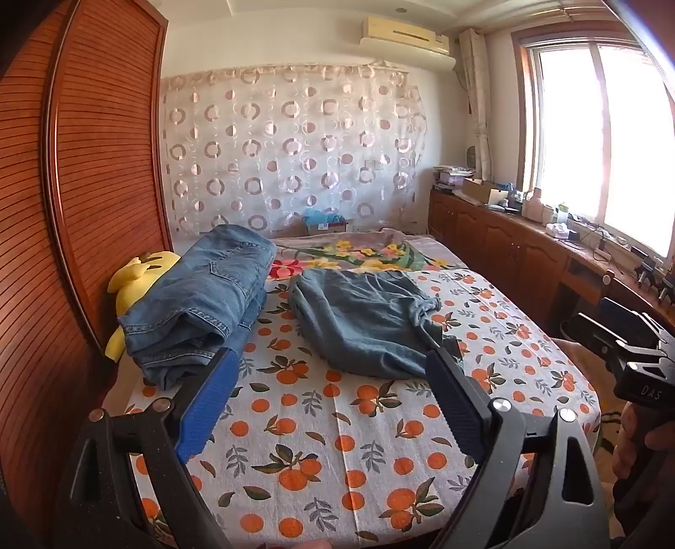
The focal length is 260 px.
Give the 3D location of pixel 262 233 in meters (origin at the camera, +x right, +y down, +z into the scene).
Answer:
(-0.577, -0.418, 2.105)

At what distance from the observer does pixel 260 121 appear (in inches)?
66.37

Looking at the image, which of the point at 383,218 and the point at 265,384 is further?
the point at 383,218

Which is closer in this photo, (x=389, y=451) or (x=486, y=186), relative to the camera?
(x=389, y=451)

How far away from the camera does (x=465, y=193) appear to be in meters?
1.789

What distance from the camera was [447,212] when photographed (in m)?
1.984

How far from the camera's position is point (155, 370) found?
0.833ft

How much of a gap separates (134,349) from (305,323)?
9.21 inches

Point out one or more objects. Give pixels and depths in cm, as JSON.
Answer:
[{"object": "bed", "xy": [321, 427], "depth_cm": 24.6}]

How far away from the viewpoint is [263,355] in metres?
0.341

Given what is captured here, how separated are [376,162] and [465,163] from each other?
0.934 m

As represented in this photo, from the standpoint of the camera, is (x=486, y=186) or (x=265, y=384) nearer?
(x=265, y=384)

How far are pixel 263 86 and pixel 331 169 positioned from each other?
90.4 centimetres

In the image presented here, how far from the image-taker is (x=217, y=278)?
32.7 centimetres

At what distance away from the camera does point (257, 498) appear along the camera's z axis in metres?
0.168

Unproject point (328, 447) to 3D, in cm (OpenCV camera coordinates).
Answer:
(-0.2, 16.3, 22.4)

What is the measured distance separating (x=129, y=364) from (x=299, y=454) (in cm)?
59.7

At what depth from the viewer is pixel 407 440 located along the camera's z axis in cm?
22.7
